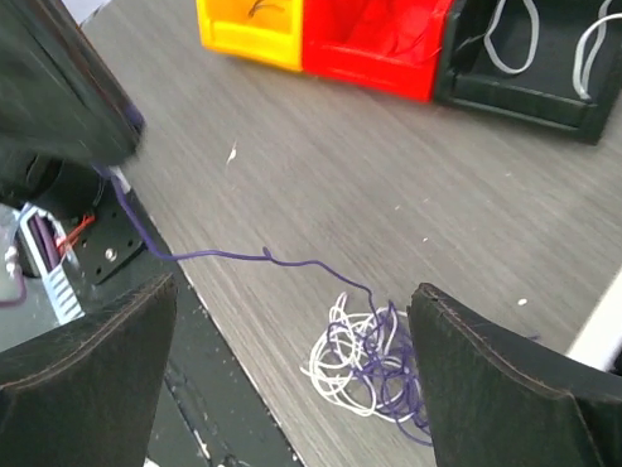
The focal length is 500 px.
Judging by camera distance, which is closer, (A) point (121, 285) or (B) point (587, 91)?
(B) point (587, 91)

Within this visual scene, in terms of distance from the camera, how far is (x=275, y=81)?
475 mm

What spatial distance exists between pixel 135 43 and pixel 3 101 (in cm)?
47.9

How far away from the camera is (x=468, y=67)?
39.6cm

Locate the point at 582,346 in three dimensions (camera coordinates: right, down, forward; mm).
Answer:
(107, 45, 197)

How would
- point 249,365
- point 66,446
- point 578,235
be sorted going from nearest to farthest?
point 66,446
point 578,235
point 249,365

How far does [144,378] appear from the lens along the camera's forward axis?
0.394ft

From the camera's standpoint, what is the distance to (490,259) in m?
0.35

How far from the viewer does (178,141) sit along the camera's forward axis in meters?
0.49

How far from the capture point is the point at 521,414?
0.08 metres

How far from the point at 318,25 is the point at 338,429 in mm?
320

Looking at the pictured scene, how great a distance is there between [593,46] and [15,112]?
39.2cm

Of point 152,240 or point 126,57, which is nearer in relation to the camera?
point 152,240

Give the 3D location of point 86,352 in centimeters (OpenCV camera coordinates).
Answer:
(-4.1, 2.2, 8.8)

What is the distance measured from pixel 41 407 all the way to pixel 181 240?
38.5 centimetres

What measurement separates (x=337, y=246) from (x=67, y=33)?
0.926 ft

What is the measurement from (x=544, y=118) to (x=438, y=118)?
8.6cm

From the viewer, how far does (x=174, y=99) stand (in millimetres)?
512

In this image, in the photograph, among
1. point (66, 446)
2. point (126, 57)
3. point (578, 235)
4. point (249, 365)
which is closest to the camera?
point (66, 446)

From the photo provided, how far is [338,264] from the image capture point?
391 mm

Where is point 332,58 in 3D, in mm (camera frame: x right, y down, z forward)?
(18, -146, 412)

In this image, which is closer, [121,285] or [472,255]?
[472,255]

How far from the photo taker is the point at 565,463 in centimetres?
6.4
